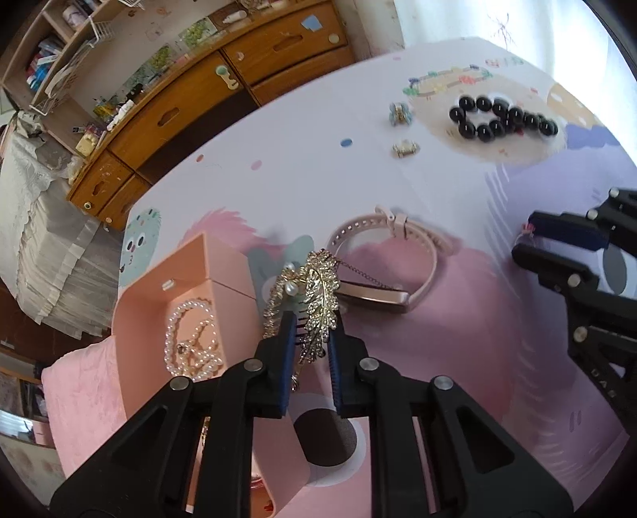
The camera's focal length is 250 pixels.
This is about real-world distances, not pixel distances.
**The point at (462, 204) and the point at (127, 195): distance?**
41.9 in

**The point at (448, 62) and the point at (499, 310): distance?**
11.9 in

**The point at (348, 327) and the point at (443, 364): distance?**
2.4 in

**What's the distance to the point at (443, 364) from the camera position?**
4.4 in

